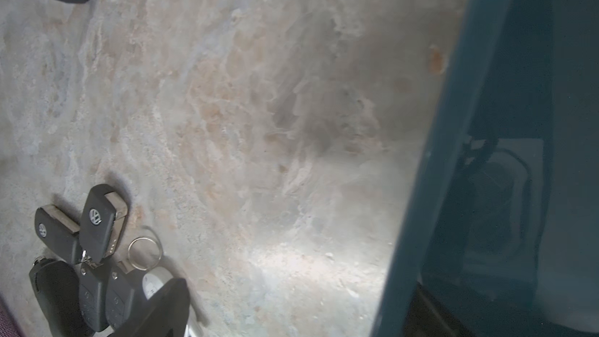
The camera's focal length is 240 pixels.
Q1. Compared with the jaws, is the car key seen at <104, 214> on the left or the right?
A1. left

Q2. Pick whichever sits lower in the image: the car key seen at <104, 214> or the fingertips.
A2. the fingertips

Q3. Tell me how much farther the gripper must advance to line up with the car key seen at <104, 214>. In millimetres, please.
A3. 85

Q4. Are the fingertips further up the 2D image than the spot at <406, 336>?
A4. yes

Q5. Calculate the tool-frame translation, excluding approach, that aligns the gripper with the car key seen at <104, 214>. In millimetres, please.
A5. left: 149; down: 42

